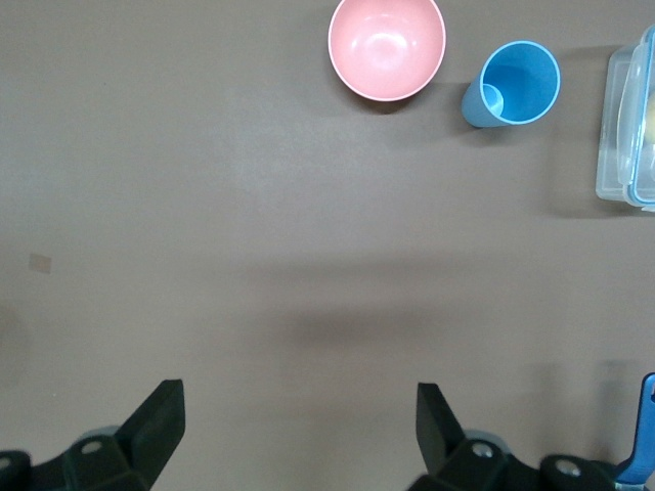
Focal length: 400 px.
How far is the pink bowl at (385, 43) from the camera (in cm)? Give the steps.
Physical span ≈ 13.4 cm
Opposite edges: (330, 50), (443, 50)
Span in pixels = 443 - 330 = 113 px
Distance from the camera = focal length × physical span / span in pixels = 400 × 13.4 / 113 = 47.4 cm
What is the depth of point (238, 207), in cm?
53.2
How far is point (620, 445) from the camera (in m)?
0.57
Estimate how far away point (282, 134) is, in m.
0.52
